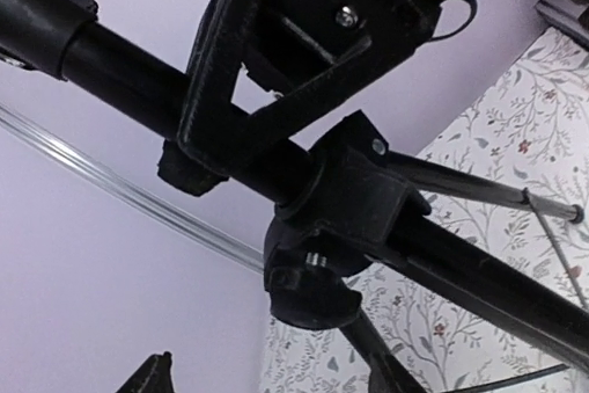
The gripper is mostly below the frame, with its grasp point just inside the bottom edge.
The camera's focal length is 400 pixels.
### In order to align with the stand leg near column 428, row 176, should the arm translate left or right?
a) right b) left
a

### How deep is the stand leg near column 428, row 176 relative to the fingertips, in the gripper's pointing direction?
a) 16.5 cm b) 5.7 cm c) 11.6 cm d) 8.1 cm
d

